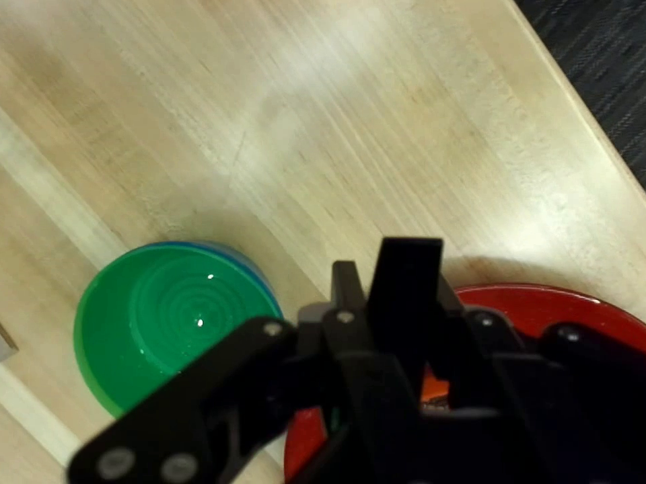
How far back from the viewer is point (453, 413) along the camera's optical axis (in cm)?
9.7

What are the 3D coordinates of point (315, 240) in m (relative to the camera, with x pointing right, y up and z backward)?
(-0.005, 0.001, -0.308)

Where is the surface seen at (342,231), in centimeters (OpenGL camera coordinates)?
(1.2, 0.7, -30.5)

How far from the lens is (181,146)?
11.66 inches

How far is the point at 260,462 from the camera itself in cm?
35.7

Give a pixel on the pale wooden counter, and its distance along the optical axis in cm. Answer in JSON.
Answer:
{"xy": [299, 155], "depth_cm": 29.4}

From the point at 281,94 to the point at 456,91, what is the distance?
0.324ft

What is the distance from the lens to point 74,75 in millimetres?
289

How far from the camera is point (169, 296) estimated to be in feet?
1.003

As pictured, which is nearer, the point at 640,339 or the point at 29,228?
the point at 640,339

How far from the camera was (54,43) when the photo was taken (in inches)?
11.19

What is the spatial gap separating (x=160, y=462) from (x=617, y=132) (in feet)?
4.770

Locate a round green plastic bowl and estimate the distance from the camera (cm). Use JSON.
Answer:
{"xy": [164, 316], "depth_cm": 31.0}

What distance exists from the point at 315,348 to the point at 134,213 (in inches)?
8.91

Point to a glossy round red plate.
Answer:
(598, 317)

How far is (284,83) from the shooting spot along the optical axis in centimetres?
28.4

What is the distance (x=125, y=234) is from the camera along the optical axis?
31.3 cm

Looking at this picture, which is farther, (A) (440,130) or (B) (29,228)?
(B) (29,228)

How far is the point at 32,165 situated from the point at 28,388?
162 mm

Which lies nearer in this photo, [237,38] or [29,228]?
[237,38]
